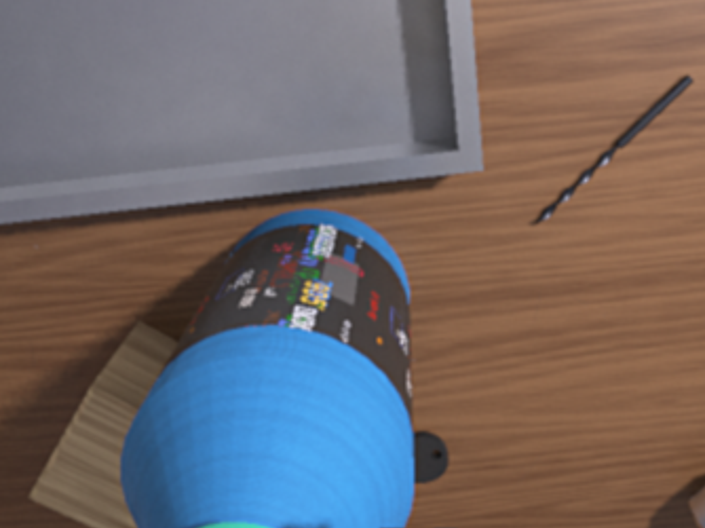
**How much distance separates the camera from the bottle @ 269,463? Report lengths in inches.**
5.4

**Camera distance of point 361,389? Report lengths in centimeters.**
15.1

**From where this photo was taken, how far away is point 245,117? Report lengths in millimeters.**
228

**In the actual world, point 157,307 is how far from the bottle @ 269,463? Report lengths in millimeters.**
130

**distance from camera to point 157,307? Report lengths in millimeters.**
255

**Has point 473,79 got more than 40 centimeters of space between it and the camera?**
No

